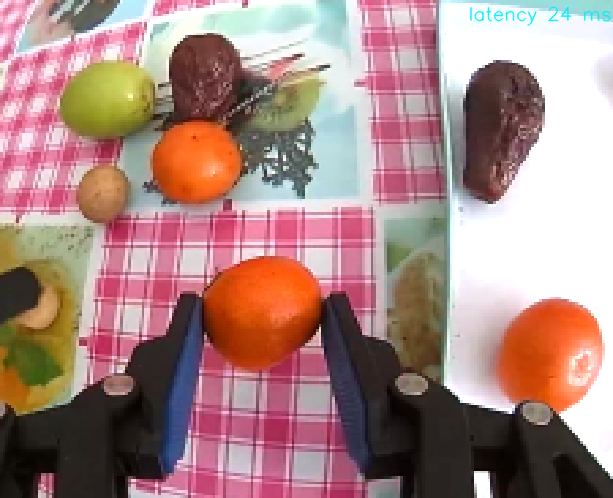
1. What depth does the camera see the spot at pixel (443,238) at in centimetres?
16.1
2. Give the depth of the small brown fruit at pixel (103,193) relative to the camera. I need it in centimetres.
16.6
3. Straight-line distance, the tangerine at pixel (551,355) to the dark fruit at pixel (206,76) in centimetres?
17.1
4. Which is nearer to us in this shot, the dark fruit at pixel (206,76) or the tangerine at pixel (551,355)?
tangerine
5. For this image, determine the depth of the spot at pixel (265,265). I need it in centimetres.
11.7
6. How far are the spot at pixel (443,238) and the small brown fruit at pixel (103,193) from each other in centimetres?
14.2
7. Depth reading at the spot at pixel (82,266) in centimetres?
18.1
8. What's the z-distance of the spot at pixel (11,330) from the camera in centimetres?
17.6
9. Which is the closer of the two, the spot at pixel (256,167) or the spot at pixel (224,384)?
spot at pixel (224,384)
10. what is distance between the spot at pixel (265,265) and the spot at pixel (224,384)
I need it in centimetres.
6.7
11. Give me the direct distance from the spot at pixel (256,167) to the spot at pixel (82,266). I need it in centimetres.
9.5
